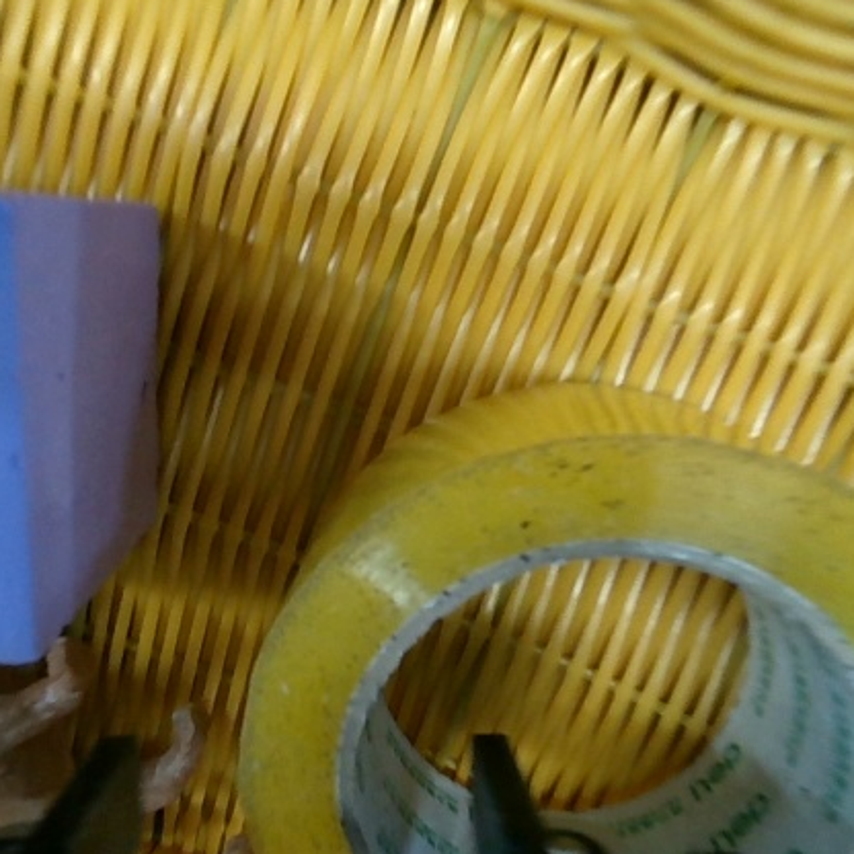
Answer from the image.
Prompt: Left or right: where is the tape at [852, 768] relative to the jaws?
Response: right

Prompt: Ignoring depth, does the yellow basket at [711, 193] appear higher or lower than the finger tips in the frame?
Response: Higher.

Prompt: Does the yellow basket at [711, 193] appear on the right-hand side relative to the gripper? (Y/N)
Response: Y.

